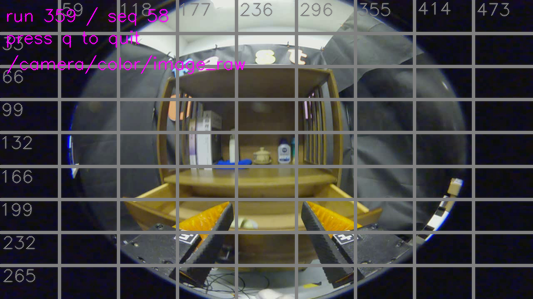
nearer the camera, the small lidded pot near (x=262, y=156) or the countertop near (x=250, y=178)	The countertop.
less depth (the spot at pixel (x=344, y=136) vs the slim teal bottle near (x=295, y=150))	The slim teal bottle near (x=295, y=150).
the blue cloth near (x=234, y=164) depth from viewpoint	53 centimeters.
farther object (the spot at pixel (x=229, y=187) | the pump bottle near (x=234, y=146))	The pump bottle near (x=234, y=146).
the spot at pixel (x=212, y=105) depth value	65 centimeters.
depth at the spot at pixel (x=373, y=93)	64 centimeters.
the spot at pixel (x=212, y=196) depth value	46 centimeters.
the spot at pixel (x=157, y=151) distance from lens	31 centimeters.
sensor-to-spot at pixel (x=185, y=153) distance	49 centimeters.
